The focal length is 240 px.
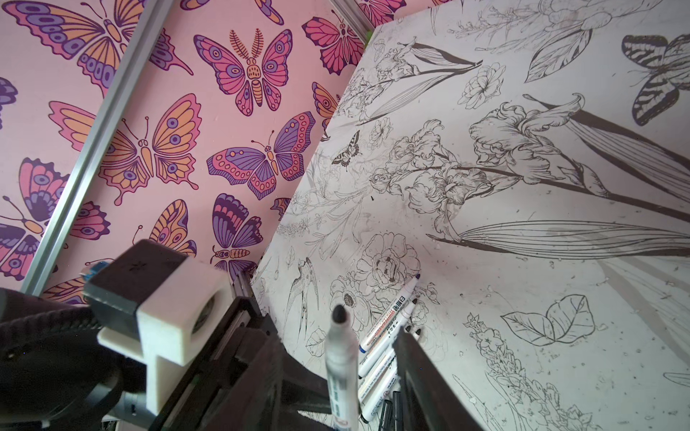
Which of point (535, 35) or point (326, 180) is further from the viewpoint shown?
point (326, 180)

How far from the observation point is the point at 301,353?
42.2cm

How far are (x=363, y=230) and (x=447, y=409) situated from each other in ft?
1.16

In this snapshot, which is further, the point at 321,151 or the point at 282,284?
the point at 321,151

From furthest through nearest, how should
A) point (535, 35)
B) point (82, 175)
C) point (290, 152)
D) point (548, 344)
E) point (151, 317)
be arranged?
point (290, 152)
point (82, 175)
point (535, 35)
point (548, 344)
point (151, 317)

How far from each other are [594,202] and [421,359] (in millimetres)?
253

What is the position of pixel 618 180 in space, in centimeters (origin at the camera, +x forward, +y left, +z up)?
(21.1, -24.4, 2.4)

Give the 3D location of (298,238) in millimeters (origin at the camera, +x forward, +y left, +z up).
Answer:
(551, 90, -61)

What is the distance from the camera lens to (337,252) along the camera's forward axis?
1.450 ft

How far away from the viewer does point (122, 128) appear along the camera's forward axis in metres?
0.48

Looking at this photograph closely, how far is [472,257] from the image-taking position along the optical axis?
10.85 inches

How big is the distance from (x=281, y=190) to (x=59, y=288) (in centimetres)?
51.2

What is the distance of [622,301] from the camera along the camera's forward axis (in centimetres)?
18.8

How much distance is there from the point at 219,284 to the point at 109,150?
0.57 meters

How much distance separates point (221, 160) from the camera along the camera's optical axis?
594 millimetres

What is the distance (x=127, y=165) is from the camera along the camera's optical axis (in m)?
0.51

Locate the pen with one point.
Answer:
(341,365)

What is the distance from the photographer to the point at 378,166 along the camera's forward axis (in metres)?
0.44
